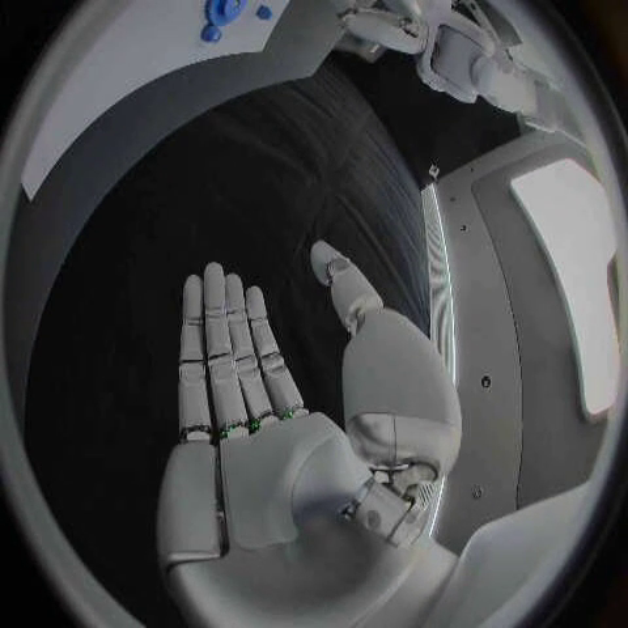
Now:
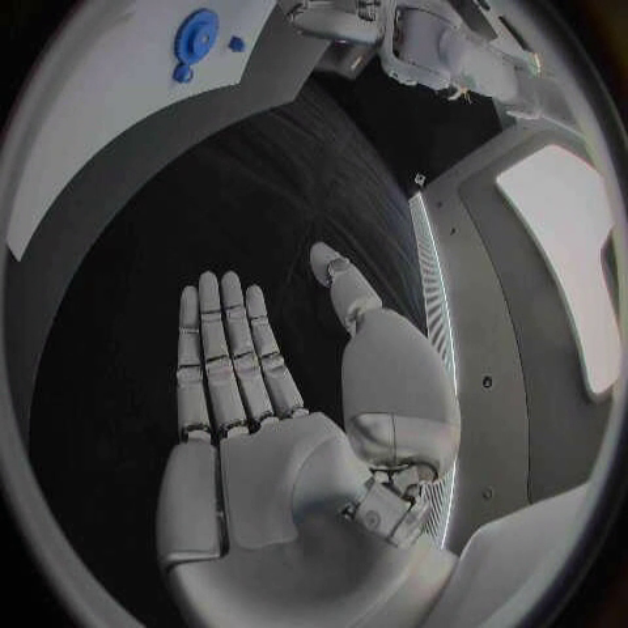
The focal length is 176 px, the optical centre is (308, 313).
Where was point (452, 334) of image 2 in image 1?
[454, 332]
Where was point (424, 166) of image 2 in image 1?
[439, 159]
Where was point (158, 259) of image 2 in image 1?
[168, 225]
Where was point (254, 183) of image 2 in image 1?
[268, 156]
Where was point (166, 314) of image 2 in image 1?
[174, 280]
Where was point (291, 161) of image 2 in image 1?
[305, 138]
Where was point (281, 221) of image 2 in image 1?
[294, 197]
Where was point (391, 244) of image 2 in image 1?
[401, 232]
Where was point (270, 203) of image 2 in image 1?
[283, 177]
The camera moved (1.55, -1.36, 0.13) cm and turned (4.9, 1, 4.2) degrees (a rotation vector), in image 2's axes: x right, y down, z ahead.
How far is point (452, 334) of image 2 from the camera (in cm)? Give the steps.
Match in image 1: (454, 332)
Lens distortion: too large to triangulate
Depth ≈ 138.1 cm
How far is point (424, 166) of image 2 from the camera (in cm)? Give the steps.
Match in image 1: (439, 159)
Lens distortion: too large to triangulate
Depth ≈ 215.2 cm
